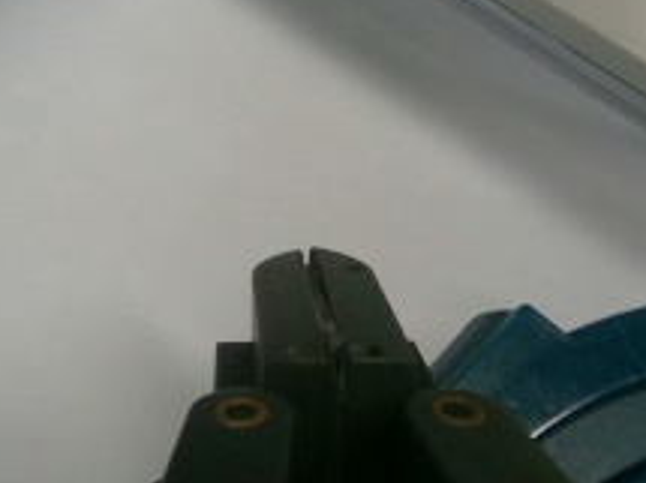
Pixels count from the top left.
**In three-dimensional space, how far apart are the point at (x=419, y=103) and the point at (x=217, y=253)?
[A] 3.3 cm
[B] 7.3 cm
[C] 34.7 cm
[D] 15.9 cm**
B

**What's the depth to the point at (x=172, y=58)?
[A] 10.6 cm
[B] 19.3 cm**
B

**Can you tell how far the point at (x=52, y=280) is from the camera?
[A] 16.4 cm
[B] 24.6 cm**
A

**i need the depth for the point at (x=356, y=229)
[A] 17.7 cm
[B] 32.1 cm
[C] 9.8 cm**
A

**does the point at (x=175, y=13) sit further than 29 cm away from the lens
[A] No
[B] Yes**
A

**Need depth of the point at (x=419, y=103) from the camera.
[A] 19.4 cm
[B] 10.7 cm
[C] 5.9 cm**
A

